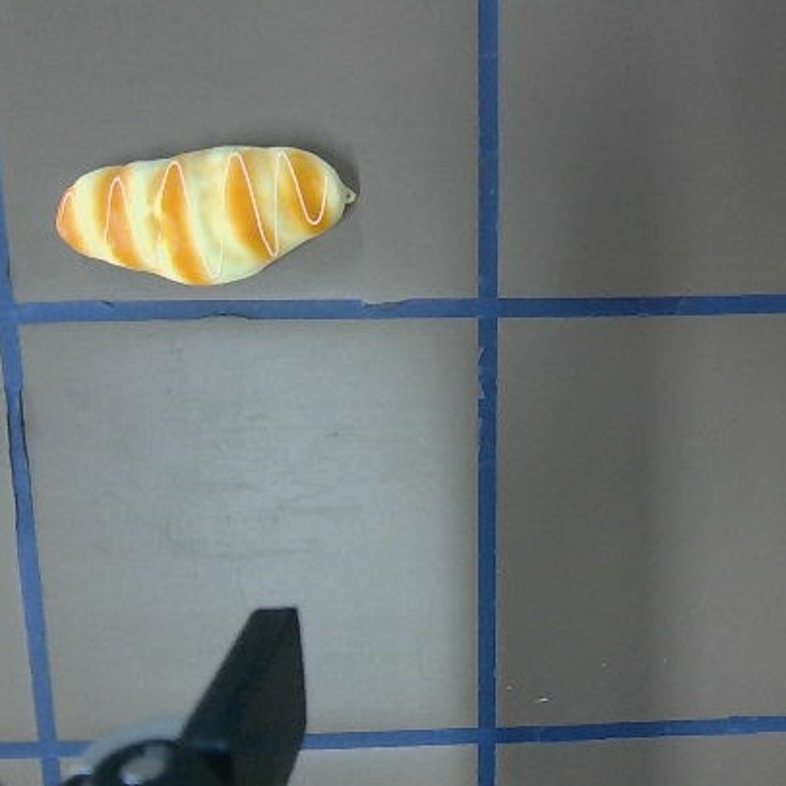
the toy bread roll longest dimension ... 13.4 cm
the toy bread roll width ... 6.0 cm
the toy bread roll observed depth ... 41.0 cm
